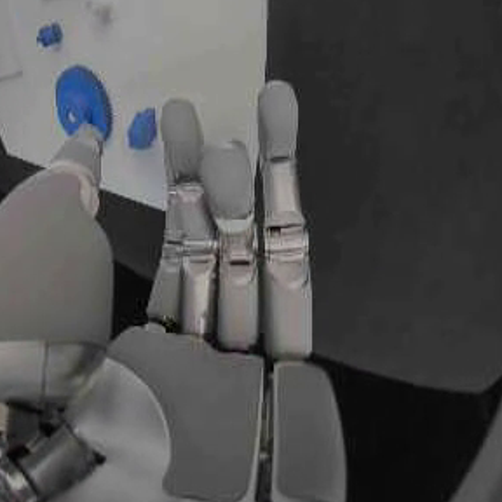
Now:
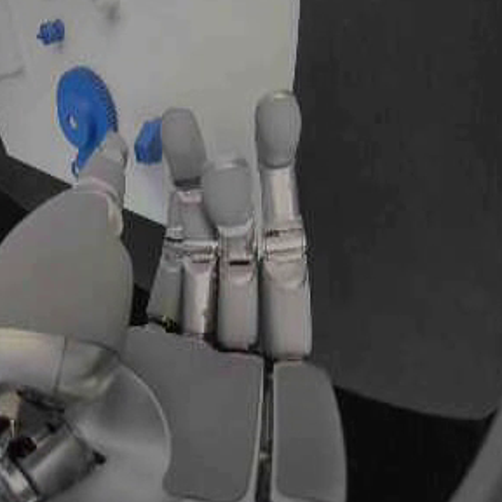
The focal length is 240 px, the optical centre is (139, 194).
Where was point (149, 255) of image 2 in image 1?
[146, 240]
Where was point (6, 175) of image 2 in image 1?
[6, 174]
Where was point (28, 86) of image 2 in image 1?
[28, 86]
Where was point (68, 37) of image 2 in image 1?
[66, 39]
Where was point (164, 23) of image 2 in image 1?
[152, 24]
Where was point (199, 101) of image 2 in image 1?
[186, 93]
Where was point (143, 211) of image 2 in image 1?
[139, 198]
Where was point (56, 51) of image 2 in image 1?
[54, 52]
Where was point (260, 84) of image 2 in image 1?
[239, 74]
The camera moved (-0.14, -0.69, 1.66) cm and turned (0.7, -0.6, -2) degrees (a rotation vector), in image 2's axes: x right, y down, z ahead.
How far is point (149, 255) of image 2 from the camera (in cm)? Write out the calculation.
Same point in image 1: (146, 240)
Lens distortion: too large to triangulate
Estimated depth ≈ 26.5 cm
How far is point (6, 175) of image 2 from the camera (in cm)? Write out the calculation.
Same point in image 1: (6, 174)
Lens distortion: too large to triangulate
Estimated depth ≈ 45.1 cm
